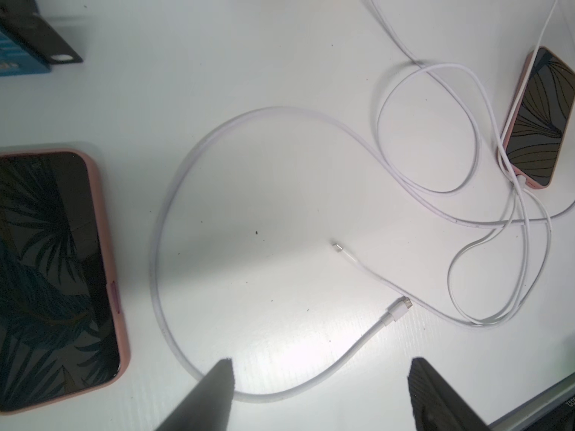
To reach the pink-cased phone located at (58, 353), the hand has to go left.
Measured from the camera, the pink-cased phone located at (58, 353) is 16.2 centimetres away.
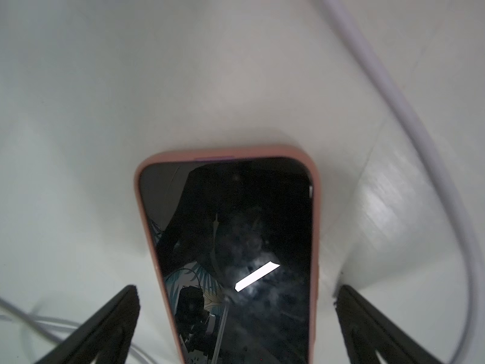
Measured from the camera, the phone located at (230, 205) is 8.5 centimetres away.
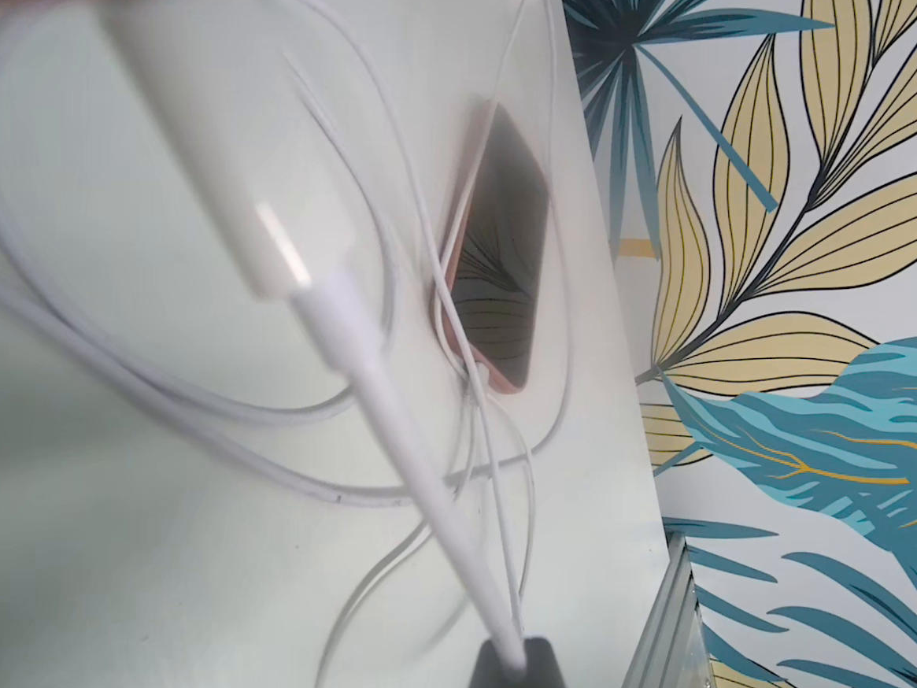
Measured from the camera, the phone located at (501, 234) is 29.8 centimetres away.
